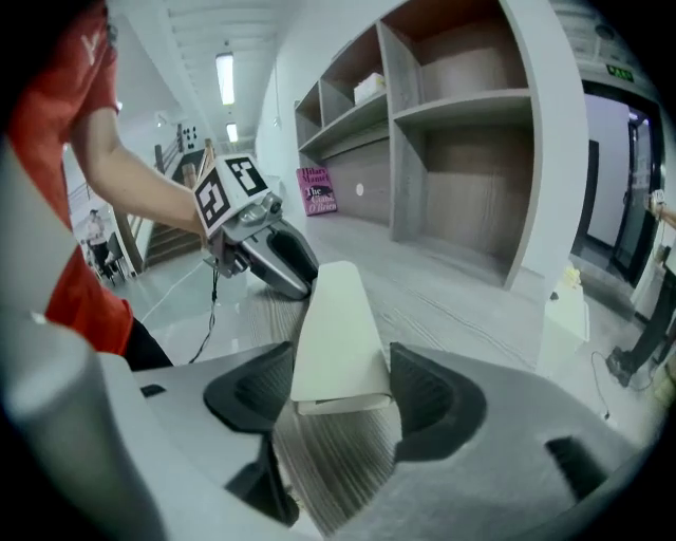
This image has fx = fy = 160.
Camera distance of the point at 387,148? In mm, please. Roughly is fine. Number only. Answer: 422
What's the distance to the point at 453,256 from the camera position? In mm, please. Roughly is fine. Number only. Answer: 282
Check which of the point at 437,205 and the point at 275,267 is farther from the camera. Answer: point at 437,205
What's the length of the vector from the point at 421,237 to the point at 265,327? In mm, please. Roughly is fine. Number only. Answer: 405
